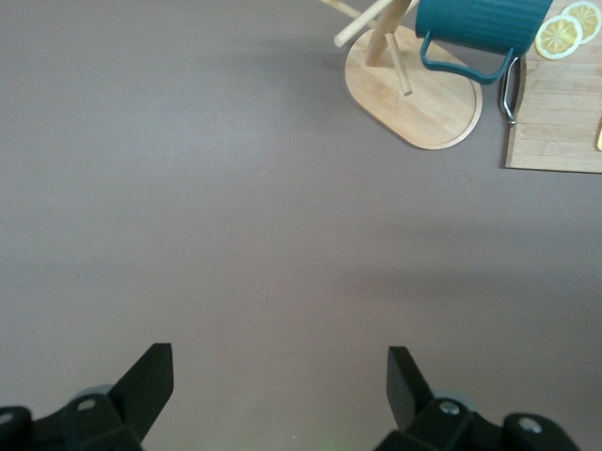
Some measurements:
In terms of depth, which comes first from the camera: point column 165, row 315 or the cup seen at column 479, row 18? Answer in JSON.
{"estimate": "cup seen at column 479, row 18"}
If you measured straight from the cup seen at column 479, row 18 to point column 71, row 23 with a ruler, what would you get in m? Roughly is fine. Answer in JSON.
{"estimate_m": 0.58}
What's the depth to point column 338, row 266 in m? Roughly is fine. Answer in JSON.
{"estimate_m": 0.59}
